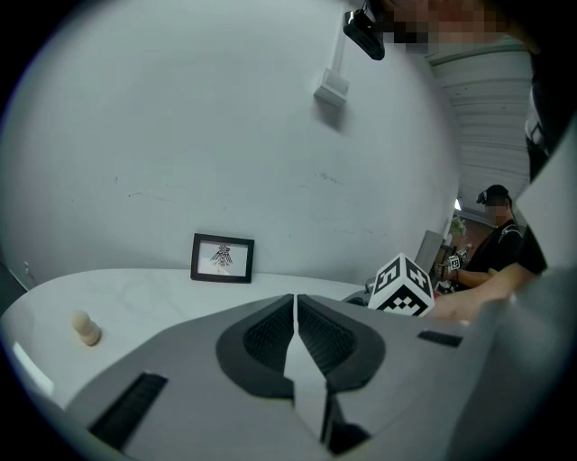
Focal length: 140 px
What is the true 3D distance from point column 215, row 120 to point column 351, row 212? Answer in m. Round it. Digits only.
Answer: 0.48
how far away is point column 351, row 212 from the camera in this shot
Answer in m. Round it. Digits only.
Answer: 0.44
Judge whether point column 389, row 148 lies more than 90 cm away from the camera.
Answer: No.
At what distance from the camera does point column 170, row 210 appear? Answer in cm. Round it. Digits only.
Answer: 27
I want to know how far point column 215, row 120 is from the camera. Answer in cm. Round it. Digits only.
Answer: 24
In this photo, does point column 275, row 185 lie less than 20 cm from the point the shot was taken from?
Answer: No.
